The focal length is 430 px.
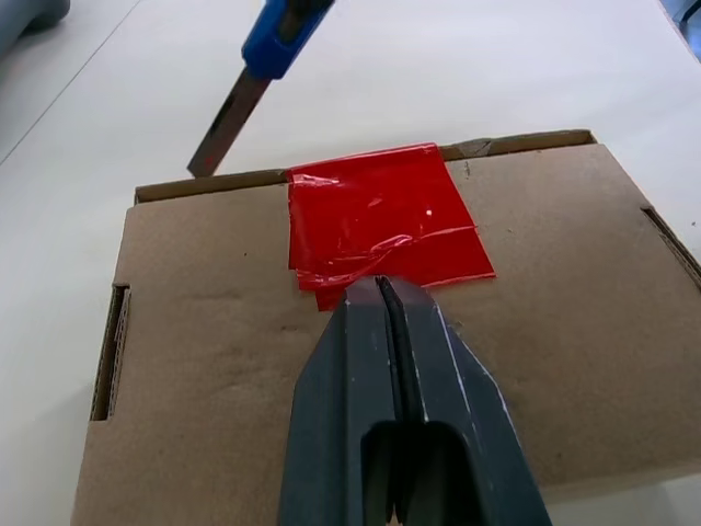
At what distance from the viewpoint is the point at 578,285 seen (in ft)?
0.37

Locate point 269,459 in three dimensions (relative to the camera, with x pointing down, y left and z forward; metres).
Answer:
(0.039, 0.016, 0.085)

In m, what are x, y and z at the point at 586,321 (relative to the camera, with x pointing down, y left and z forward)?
(0.014, -0.058, 0.106)

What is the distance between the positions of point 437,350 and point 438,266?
0.163 feet

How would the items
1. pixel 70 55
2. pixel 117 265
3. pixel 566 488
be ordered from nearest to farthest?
pixel 566 488 < pixel 117 265 < pixel 70 55

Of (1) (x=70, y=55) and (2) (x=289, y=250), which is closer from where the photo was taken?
(2) (x=289, y=250)

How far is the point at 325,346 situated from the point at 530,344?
0.06 m

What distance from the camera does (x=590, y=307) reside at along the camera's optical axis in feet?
0.35

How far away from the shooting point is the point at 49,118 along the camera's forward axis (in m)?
0.27

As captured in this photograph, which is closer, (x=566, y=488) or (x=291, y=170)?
(x=566, y=488)

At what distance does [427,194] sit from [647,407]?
75 millimetres

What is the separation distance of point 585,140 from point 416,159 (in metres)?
0.06

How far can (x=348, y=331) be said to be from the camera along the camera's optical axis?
0.227ft

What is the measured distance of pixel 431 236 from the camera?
0.12 metres

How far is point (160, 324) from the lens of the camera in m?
0.11

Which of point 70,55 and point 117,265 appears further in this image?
point 70,55

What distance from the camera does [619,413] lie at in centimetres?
9.2

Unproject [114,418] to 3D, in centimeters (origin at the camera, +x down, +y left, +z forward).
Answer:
(3.3, 5.1, 9.2)

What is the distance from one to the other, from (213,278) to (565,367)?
9.0 cm

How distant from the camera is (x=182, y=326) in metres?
0.11

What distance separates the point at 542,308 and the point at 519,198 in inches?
1.50

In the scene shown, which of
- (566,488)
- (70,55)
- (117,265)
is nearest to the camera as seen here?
(566,488)

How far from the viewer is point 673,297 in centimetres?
10.8
